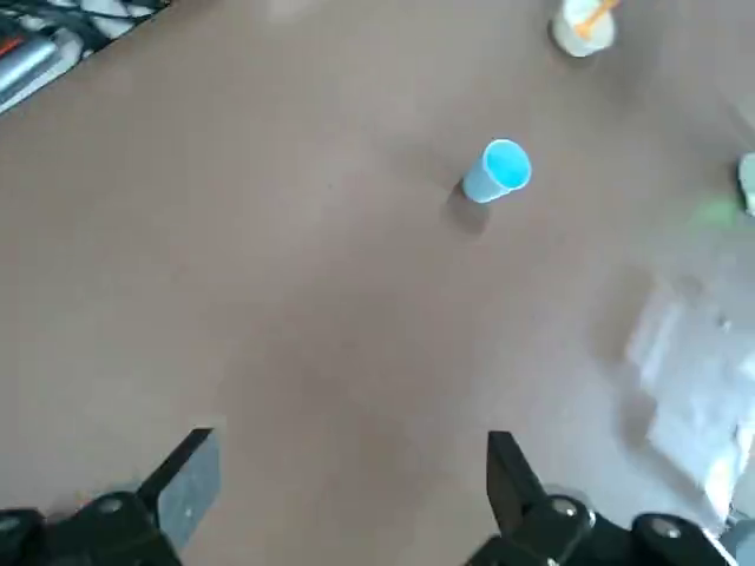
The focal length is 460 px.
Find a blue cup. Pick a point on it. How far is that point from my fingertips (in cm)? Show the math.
Where the fingertips would meet: at (355, 438), depth: about 15.6 cm
Blue cup: at (501, 171), depth: about 70.1 cm
Forward = object depth - fingertip depth = 70.1 - 15.6 = 54.5 cm
Right of the fingertips: about 19.6 cm
Down from the fingertips: about -23.2 cm
Total distance = sqrt(forward^2 + right^2 + down^2) = sqrt(54.5^2 + 19.6^2 + (-23.2)^2) = 62.4 cm
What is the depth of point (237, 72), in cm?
61.3
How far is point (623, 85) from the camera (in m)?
0.92
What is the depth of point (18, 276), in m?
0.47
